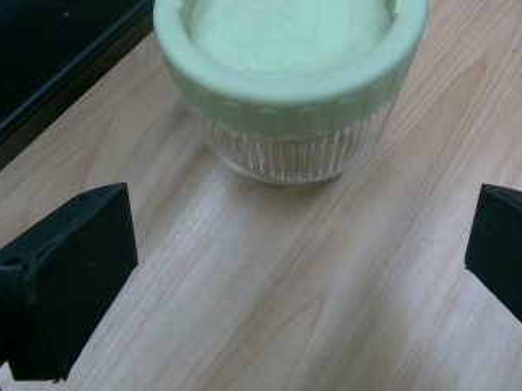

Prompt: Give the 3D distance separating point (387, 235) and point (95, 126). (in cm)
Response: 15.1

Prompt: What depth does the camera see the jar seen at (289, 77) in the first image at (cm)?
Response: 8.8

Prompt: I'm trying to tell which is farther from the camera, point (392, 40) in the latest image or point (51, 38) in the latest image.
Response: point (51, 38) in the latest image

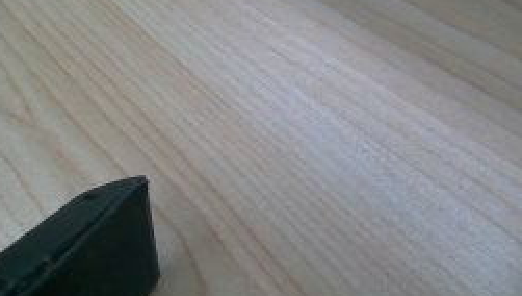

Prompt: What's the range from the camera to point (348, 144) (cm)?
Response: 10.8

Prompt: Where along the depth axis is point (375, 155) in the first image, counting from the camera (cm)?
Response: 15.9

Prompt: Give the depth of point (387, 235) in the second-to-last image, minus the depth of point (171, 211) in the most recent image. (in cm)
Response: 3.8

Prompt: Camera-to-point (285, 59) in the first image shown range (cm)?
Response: 10.3

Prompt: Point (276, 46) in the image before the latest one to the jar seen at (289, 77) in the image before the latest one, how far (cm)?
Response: 2.3

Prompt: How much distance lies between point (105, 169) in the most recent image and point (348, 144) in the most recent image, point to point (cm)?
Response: 5.8

